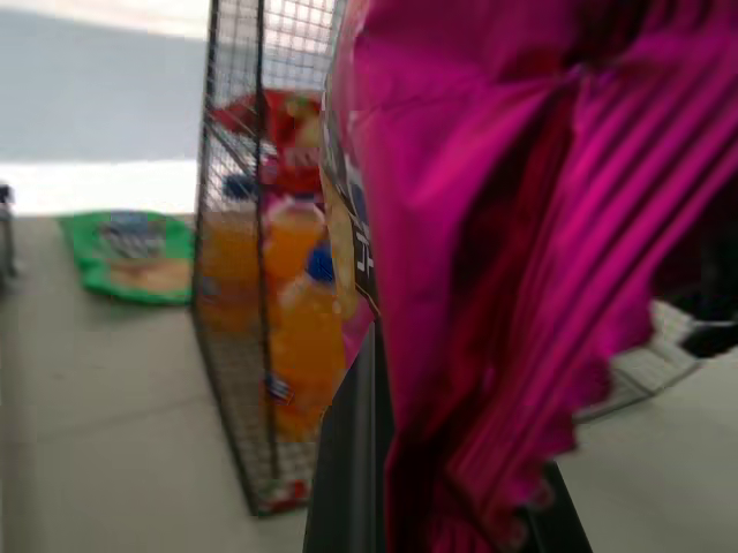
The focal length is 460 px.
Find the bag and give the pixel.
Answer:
(496, 264)

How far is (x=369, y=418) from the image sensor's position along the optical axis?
6.7 cm

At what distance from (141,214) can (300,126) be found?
0.386 m

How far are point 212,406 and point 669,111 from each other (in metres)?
0.386

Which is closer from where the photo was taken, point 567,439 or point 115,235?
point 567,439

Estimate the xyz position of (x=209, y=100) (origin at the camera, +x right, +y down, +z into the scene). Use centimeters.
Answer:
(-11.9, -13.5, 33.7)

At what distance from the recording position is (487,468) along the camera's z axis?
0.204 feet

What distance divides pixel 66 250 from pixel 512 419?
23.10 inches

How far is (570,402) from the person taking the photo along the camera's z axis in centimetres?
5.6

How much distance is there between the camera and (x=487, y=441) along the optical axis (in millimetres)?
63

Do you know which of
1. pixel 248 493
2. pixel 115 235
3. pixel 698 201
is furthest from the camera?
pixel 115 235

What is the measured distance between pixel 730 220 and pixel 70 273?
0.564m

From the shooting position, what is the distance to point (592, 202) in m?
0.052

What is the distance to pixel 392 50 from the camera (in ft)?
0.212

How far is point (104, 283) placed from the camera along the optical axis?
0.446m

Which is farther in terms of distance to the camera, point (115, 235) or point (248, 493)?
point (115, 235)

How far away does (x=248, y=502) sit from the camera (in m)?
0.307

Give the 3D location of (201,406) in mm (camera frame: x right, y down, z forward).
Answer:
(-138, 104, 373)
